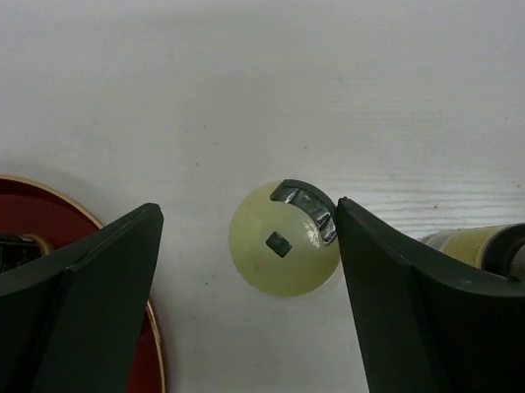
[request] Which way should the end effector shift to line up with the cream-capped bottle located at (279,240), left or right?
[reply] right
